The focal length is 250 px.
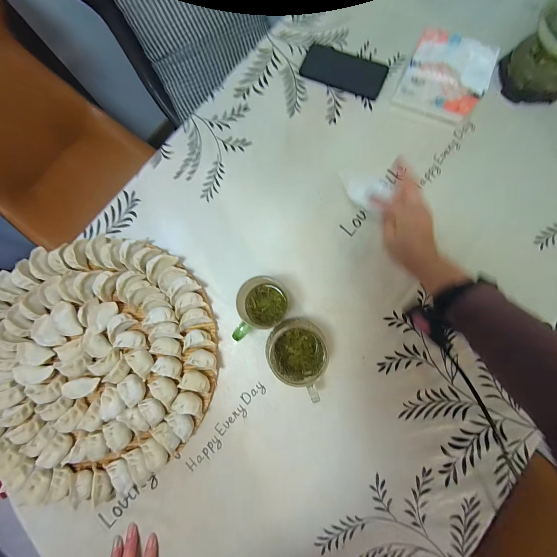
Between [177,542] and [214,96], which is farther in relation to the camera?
[214,96]

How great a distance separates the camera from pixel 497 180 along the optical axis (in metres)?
0.506

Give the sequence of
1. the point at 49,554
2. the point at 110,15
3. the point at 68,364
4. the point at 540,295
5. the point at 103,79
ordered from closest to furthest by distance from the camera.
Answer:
the point at 68,364, the point at 540,295, the point at 110,15, the point at 103,79, the point at 49,554

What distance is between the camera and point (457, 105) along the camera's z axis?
441 millimetres

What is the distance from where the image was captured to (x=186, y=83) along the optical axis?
2.443ft

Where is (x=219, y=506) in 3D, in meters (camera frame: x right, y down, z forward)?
(-0.092, 0.354, 0.390)

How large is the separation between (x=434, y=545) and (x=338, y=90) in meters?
0.784

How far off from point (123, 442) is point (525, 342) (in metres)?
0.534

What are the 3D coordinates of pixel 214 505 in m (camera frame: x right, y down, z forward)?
(-0.099, 0.354, 0.390)

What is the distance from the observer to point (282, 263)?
17.23 inches

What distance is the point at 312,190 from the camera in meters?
0.457

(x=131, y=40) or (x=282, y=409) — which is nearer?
(x=282, y=409)

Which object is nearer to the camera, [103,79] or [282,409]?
[282,409]

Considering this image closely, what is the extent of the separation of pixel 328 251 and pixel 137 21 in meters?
0.794

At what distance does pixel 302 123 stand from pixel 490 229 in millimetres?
424

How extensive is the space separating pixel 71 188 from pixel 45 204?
0.100 metres

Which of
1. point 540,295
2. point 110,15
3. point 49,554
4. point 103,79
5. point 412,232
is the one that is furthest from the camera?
point 49,554

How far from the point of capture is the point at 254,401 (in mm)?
406

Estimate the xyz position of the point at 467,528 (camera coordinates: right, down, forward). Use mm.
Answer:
(281, 372, 373)

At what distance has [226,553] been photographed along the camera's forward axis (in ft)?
1.255

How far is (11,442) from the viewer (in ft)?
1.270

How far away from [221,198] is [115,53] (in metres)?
0.995

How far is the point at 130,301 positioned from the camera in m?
0.409
